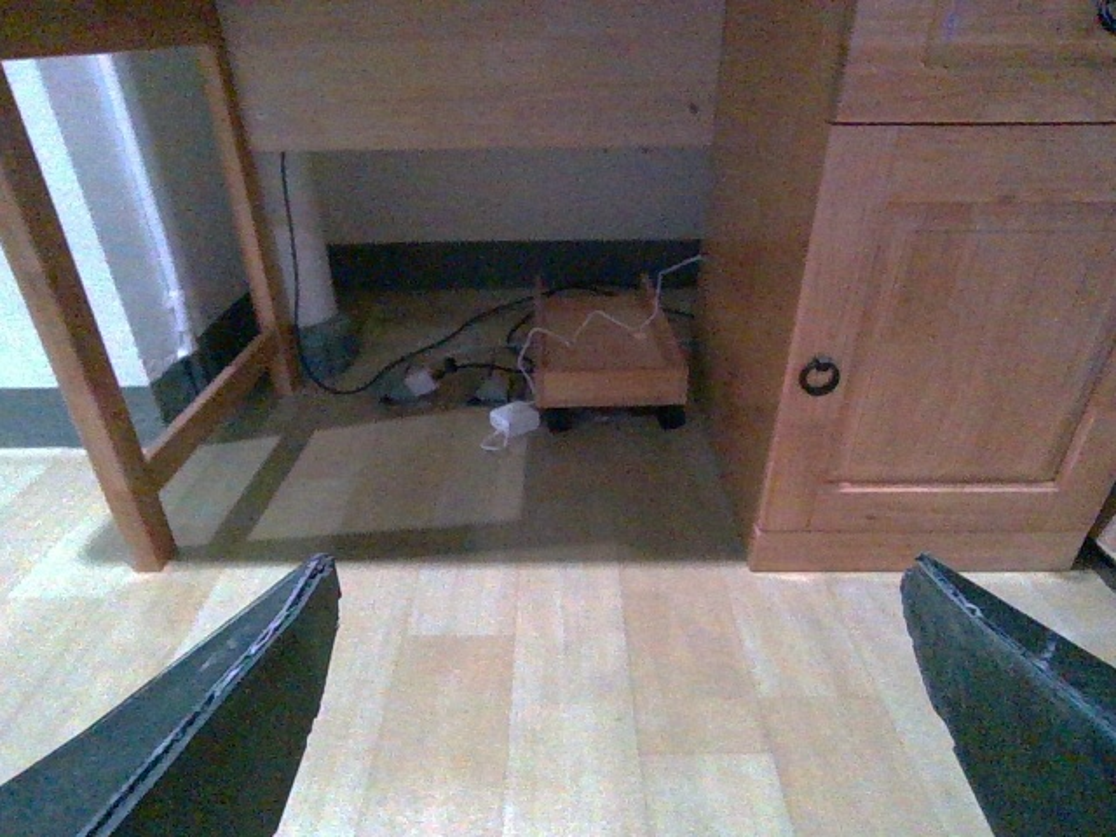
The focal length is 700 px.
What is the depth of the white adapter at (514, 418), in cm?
119.1
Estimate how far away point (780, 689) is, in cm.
72.8
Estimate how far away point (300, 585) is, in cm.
8.9
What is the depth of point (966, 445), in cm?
78.2
